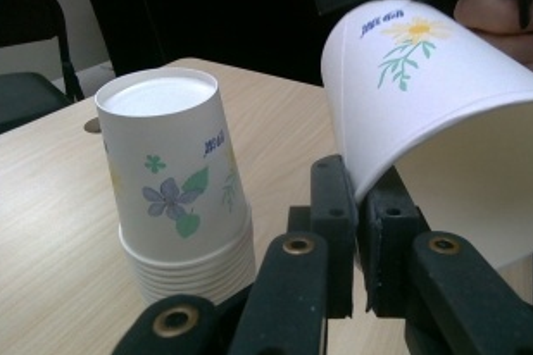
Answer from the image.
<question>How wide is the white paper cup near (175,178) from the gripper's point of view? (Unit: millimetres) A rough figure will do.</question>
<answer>Approximately 55 mm</answer>
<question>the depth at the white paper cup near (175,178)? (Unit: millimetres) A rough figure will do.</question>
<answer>Approximately 166 mm</answer>
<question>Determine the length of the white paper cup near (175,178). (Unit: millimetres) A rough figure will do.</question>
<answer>Approximately 99 mm</answer>
